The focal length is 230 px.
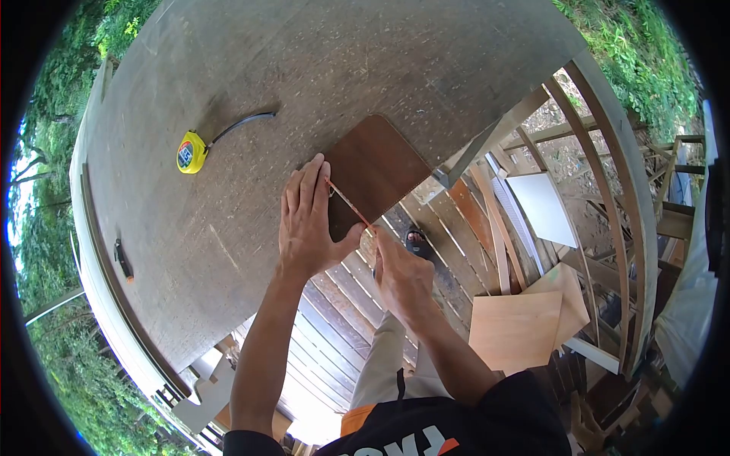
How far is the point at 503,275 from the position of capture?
3.570 ft

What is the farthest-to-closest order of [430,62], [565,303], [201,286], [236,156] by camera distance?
[565,303] > [201,286] > [236,156] > [430,62]

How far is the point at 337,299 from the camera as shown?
4.023 ft

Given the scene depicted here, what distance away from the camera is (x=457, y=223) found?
1104mm

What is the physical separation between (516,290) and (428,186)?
3.319ft

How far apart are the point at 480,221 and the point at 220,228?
1103mm

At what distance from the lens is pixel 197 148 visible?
0.312 meters

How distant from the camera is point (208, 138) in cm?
34.0

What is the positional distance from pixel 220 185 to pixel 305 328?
121.5cm

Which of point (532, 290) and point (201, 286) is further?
point (532, 290)

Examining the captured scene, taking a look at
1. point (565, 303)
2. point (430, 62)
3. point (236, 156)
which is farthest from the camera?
point (565, 303)

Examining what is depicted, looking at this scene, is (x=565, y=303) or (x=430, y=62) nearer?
(x=430, y=62)

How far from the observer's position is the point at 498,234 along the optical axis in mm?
1058

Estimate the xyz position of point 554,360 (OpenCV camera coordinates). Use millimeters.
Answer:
(1410, 1078, 1082)

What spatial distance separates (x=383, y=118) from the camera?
0.295 meters

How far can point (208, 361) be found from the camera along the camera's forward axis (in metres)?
1.153

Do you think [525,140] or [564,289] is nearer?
[525,140]

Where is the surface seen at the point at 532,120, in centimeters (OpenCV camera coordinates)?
(319.4, -187.9, 339.5)

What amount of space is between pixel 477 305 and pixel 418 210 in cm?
63.5

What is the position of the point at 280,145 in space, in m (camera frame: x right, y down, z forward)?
(-0.130, -0.109, 0.320)

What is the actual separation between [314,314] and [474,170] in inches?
46.69

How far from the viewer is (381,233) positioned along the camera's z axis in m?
0.306

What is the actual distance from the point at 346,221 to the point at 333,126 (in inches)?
5.34
